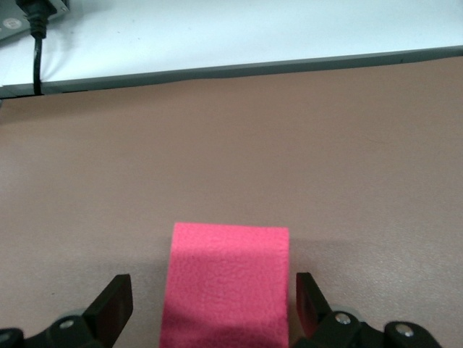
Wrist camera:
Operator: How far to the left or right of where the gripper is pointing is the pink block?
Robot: 0.3 inches right
